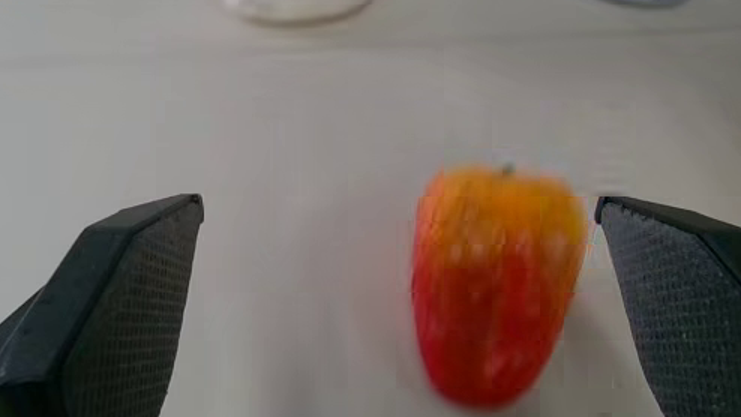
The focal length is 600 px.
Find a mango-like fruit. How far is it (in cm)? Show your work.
Position in the image: (497, 282)
Endpoints: (486, 410), (506, 168)
Apparent size = sqrt((506 - 486)^2 + (410 - 168)^2) = 243 px
Actual size ≈ 6.9 cm
Distance from the camera = focal length * actual size / apparent size = 600 * 6.9 / 243 = 17.0 cm
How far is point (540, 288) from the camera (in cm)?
15.4
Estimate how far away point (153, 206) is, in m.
0.091
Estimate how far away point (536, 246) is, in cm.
15.5
